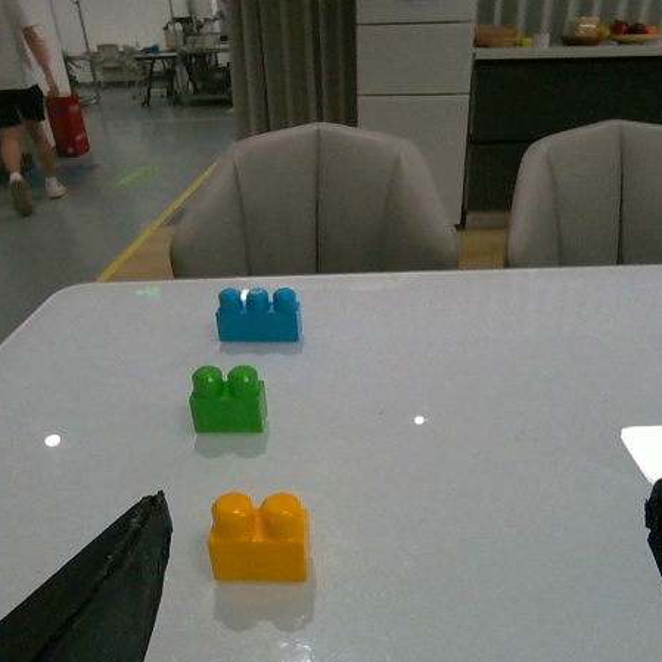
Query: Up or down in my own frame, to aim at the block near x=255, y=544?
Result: Down.
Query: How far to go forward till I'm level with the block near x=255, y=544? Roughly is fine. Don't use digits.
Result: One hundred ninety-seven millimetres.
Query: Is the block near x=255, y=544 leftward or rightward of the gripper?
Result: Left.
